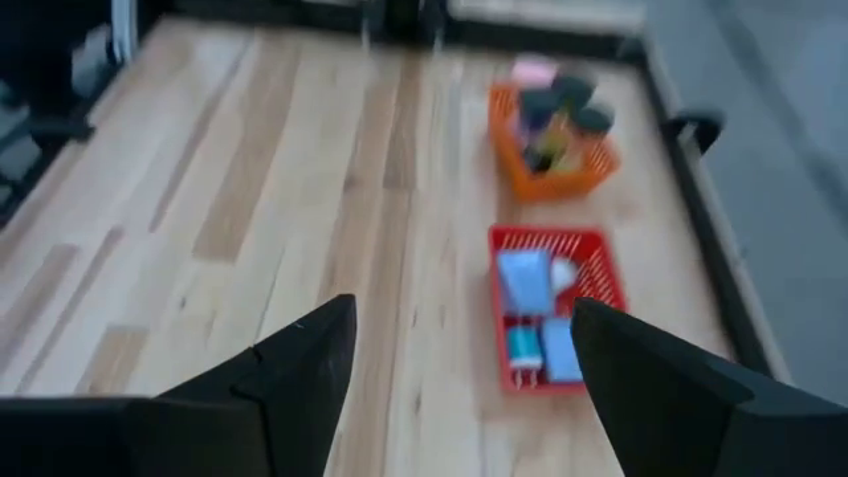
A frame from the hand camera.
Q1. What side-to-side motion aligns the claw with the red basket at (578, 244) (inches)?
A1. 5.4 in right.

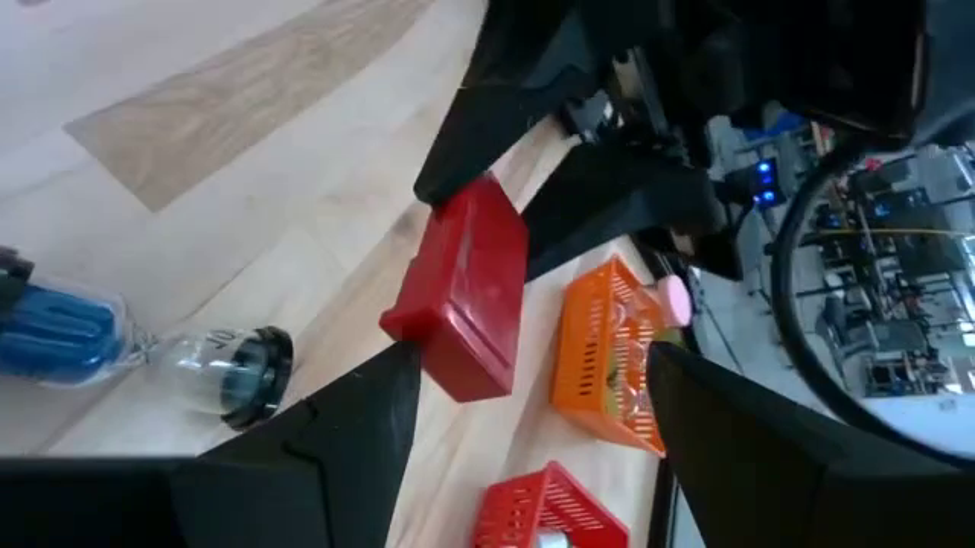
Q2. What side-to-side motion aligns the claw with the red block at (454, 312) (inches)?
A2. 0.7 in left.

